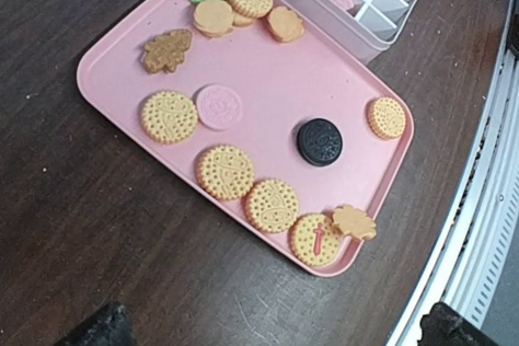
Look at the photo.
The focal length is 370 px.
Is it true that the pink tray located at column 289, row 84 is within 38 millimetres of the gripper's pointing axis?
Yes.
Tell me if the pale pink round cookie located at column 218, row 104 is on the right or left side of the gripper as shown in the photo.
Left.
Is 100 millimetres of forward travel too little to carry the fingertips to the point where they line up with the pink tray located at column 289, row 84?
Yes.
